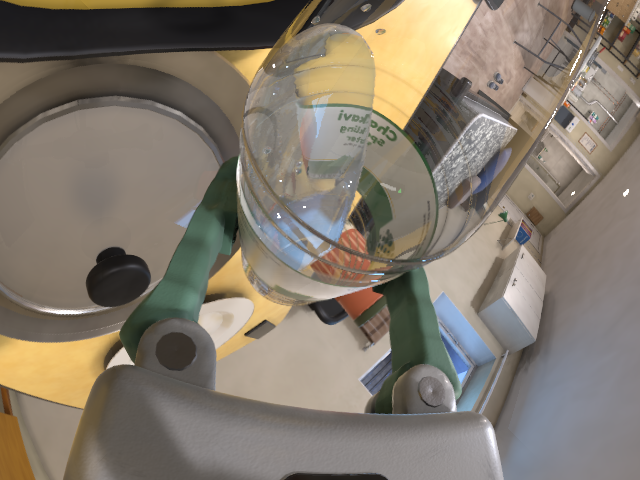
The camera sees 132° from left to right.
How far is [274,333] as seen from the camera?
1324 millimetres

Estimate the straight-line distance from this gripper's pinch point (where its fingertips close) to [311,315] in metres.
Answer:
1.402

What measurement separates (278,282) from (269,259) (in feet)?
0.068

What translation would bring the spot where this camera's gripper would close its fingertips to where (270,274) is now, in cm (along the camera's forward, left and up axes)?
(-4.4, 1.4, -2.8)

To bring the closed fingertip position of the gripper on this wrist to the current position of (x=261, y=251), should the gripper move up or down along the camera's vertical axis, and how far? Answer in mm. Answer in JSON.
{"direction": "down", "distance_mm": 19}

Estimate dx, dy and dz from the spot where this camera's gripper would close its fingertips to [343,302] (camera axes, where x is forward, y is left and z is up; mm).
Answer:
(211, -32, -95)

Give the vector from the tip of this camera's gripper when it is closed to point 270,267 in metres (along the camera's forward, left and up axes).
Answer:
(-0.052, 0.013, -0.024)

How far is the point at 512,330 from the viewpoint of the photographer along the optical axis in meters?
1.778

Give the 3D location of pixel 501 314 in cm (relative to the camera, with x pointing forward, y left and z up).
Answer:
(182.8, -143.8, -59.0)

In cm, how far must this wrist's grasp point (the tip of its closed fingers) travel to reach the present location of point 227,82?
9.2

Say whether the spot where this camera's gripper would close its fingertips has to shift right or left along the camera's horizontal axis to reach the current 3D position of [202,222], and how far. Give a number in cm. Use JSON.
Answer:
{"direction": "left", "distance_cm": 3.7}

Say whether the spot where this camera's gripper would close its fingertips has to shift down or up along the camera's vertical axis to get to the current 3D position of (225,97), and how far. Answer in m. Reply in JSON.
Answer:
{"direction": "up", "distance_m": 0.073}

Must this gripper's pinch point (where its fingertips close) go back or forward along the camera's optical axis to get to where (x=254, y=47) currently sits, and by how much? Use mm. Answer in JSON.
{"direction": "back", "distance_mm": 60}

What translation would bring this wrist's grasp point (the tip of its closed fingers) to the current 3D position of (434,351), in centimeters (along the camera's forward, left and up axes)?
(-5.8, -3.8, -5.1)

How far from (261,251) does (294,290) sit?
0.080 feet

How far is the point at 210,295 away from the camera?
382mm

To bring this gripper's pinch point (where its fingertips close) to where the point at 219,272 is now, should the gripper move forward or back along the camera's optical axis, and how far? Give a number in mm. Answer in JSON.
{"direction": "forward", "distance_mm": 212}

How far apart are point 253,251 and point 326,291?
0.026 metres

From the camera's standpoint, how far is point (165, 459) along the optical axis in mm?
26

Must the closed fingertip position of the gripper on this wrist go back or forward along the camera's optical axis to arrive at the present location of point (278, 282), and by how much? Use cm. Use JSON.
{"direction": "back", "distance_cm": 4.0}
